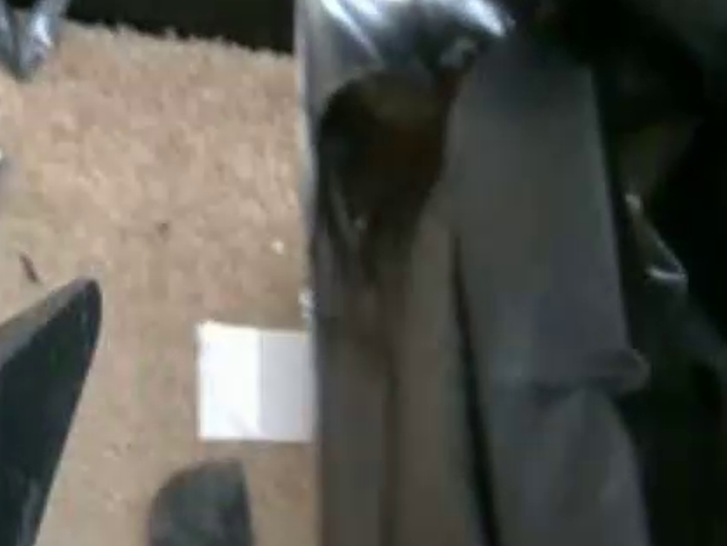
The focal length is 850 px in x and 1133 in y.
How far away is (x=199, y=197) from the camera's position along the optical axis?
49.4 cm

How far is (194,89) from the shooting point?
526mm

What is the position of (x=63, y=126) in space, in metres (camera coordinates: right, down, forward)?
(-0.171, -0.062, 0.490)

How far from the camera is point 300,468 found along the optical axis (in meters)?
0.440

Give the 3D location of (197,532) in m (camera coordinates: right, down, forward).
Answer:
(-0.081, 0.095, 0.413)

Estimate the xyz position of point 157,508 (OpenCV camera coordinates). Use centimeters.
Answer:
(-10.0, 8.6, 41.3)

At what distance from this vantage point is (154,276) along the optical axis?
466 mm

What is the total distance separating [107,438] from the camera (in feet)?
1.380

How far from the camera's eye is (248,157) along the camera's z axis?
515mm

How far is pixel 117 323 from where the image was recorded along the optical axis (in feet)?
1.469

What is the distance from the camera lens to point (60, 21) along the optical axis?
1.664 feet

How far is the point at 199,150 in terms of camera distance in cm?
50.8
